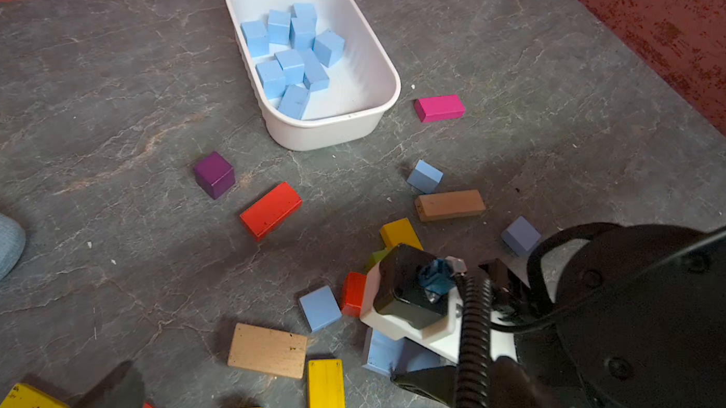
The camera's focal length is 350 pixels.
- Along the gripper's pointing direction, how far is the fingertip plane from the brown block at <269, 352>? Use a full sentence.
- Along the tool axis, the brown block at <269, 352> sits beyond the tool tip by 12.7 cm.
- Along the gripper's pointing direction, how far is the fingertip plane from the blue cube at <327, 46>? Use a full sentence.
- Along the tool axis, the blue cube at <327, 46> sits beyond the tool tip by 42.7 cm.
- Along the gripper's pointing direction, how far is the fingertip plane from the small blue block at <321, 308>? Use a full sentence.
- Along the tool axis, the small blue block at <321, 308> sits beyond the tool tip by 16.9 cm.
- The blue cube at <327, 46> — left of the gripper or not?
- no
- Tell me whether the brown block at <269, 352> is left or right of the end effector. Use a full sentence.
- Measured against the claw, the brown block at <269, 352> lies left.
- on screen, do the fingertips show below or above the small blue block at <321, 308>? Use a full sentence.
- In the photo, the fingertips are below the small blue block at <321, 308>.
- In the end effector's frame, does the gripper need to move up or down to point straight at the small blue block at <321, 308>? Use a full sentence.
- To aim directly at the small blue block at <321, 308>, the end effector must shift, in its own frame, down.
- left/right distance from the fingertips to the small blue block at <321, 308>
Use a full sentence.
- The left/right displacement of the small blue block at <321, 308> relative to the tool tip is 0.5 cm right.
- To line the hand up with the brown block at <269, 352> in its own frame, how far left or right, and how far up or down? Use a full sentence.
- Aligning the claw with the brown block at <269, 352> in the gripper's frame takes 3.7 cm left and 15.4 cm down.
